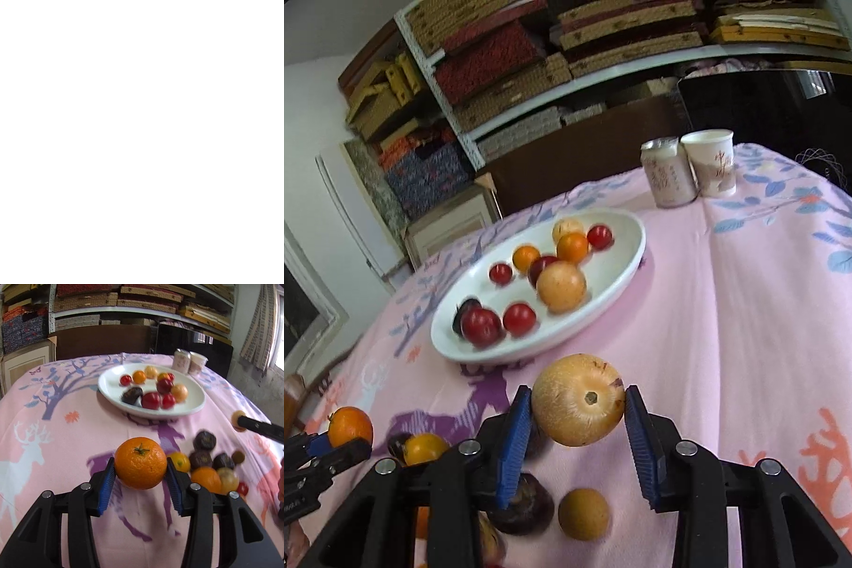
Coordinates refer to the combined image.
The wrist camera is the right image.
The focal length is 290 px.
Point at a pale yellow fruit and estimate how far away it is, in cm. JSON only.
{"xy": [577, 406], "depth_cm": 11.1}
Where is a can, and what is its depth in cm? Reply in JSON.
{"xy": [666, 173], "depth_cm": 32.9}
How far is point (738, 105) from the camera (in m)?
0.683
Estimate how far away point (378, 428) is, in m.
0.259
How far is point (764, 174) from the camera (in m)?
0.316
